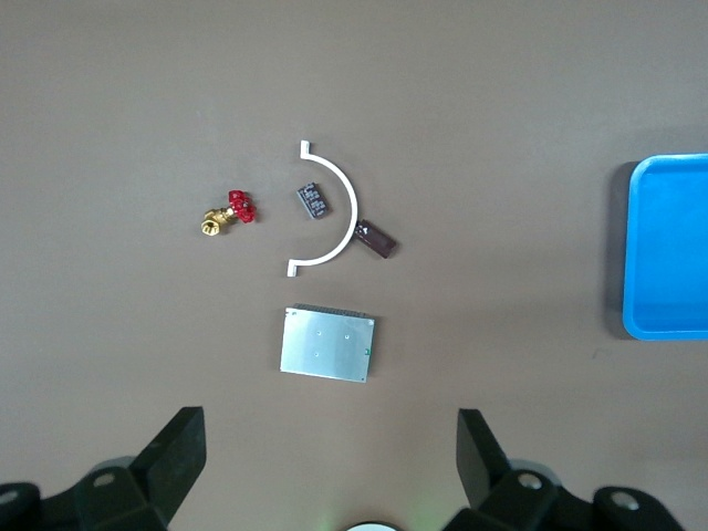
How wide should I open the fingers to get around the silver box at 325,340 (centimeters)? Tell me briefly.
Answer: Around 13.0 cm, I'd say.
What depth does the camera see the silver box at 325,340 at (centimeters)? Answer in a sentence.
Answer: I'd estimate 63.0 cm.
